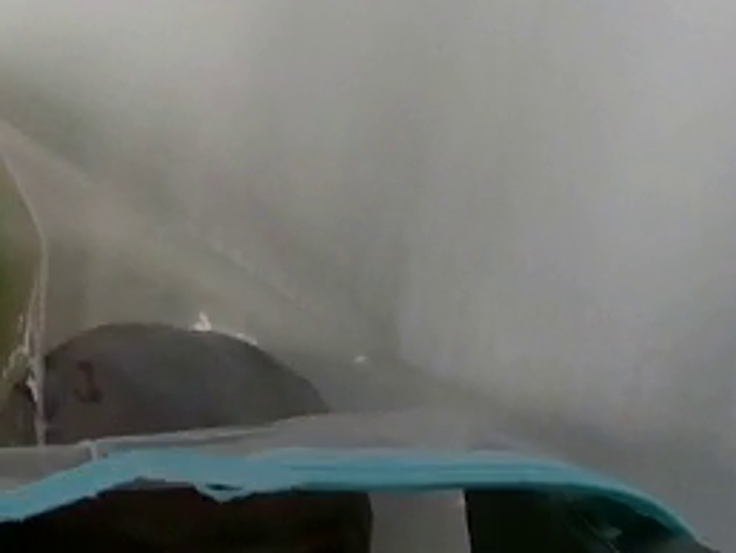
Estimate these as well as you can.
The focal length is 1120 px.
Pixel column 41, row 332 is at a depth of 17.3 centimetres.
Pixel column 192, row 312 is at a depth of 17.6 centimetres.
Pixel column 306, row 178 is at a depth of 17.4 centimetres.
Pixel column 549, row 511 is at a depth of 11.5 centimetres.
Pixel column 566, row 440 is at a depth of 15.7 centimetres.
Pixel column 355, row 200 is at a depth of 17.1 centimetres.
